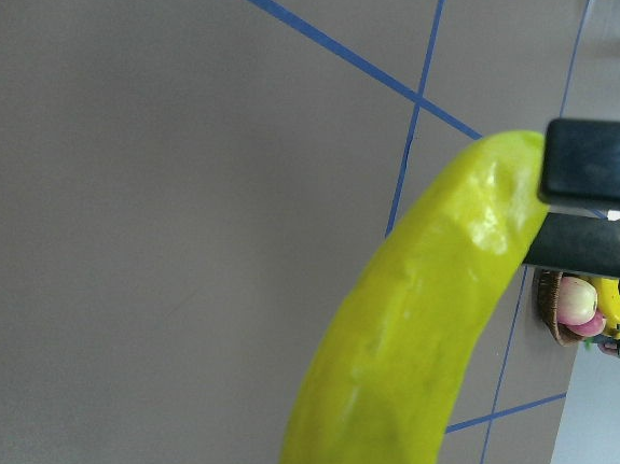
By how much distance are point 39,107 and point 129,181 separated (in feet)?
0.22

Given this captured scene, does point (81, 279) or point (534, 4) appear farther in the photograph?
point (534, 4)

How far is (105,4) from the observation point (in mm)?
293

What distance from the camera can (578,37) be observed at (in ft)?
2.66

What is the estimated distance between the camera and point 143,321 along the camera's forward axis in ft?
1.14

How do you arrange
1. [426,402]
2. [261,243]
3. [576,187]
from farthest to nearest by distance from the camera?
[261,243] > [426,402] > [576,187]

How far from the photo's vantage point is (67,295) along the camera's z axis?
0.31m

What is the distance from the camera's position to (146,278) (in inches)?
13.47

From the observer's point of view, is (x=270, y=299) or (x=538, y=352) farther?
(x=538, y=352)

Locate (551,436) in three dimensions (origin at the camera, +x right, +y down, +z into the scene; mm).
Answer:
(516, 438, 1079)

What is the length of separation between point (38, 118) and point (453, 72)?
0.45 meters

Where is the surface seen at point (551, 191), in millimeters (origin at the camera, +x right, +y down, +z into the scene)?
(46, -8, 97)

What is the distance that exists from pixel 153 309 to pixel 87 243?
0.225ft

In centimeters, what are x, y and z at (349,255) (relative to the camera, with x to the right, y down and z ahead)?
(3.9, 2.3, 49.5)

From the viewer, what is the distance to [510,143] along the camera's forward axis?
16.7cm

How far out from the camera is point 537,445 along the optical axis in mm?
1024

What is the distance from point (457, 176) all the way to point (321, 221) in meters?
0.30

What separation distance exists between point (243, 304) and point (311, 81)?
0.19m

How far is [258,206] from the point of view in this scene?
0.40 m

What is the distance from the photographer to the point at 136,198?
1.072ft

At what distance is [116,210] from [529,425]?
3.047 ft

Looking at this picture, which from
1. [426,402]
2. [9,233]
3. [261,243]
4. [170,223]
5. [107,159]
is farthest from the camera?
[261,243]

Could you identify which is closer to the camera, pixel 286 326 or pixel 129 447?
pixel 129 447
